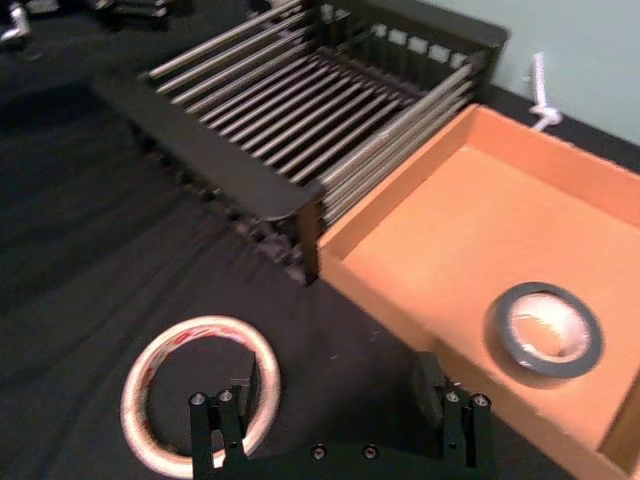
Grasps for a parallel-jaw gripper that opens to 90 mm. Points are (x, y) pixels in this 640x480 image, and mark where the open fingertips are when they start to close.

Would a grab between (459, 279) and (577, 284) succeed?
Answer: No

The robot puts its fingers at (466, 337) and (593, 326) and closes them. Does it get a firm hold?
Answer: Yes

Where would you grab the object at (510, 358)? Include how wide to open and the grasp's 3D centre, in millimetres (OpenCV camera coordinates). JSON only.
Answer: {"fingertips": [[479, 295], [594, 392]], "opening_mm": 82, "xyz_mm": [131, 59, 244]}

